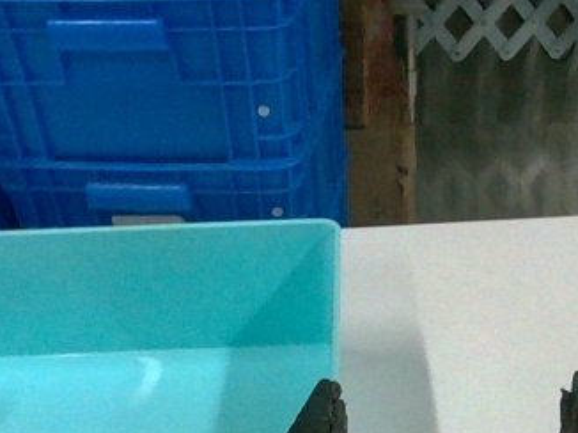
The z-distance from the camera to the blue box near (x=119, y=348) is 526 mm.
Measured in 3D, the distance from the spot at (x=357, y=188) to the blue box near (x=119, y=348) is 682 mm.
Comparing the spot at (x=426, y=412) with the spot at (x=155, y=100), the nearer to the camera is the spot at (x=426, y=412).
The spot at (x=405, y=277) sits 584 mm from the camera.
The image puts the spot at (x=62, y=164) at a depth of 736 mm.
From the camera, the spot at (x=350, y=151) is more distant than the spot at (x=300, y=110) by 418 mm.
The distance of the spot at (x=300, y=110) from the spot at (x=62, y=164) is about 239 mm.
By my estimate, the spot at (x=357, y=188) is 1152 mm from the camera.
